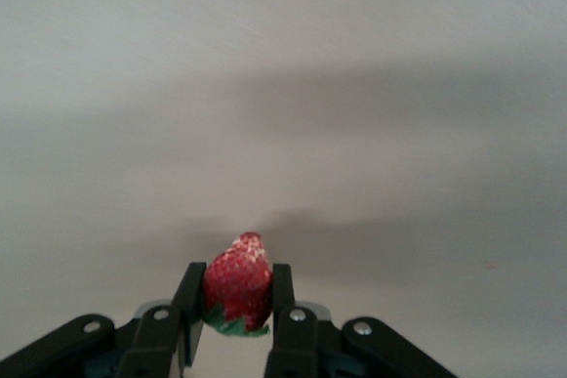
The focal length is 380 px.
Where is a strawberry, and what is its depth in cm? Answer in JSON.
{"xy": [238, 278], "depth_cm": 14.8}
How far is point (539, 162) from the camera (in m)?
0.176
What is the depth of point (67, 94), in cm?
18.2
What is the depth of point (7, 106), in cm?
18.6
